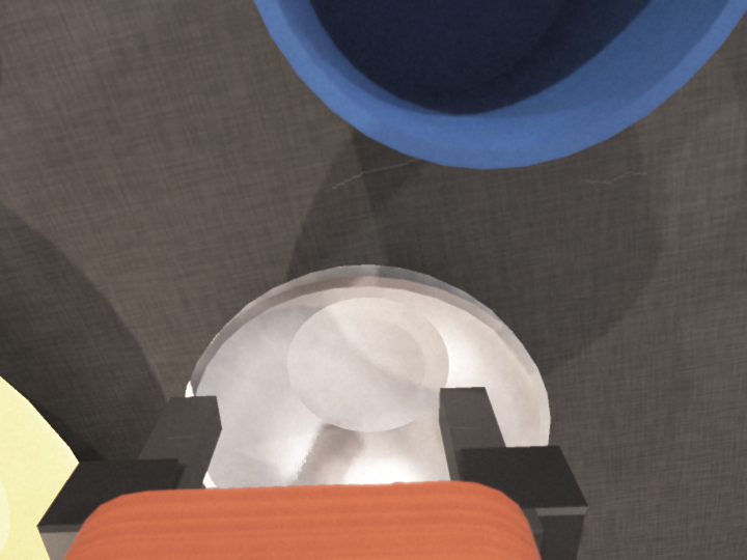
**What's the camera depth reading for the bowl at 358,380?
[A] 7.9 inches [B] 14.0 inches**
A

**Tell me the sideways distance I'd have to cover to line up with the bowl at 358,380.**
0.3 inches to the right

**If the end effector wanted to touch the spot at 675,469, how should it shift along each of its own axes?
[A] 5.6 inches to the left, 2.7 inches down, 1.7 inches forward [B] 5.6 inches to the right, 2.7 inches down, 1.7 inches forward [C] 5.6 inches to the right, 2.7 inches up, 1.7 inches forward [D] 5.6 inches to the left, 2.7 inches up, 1.7 inches forward**
B

**how much further forward from the gripper tips to the spot at 363,339
[A] 3.2 inches [B] 1.6 inches**
B

**the move, not forward, that aims the claw at the spot at 446,320?
[A] 1.5 inches to the left, 0.4 inches up [B] 1.5 inches to the right, 0.4 inches up**
B

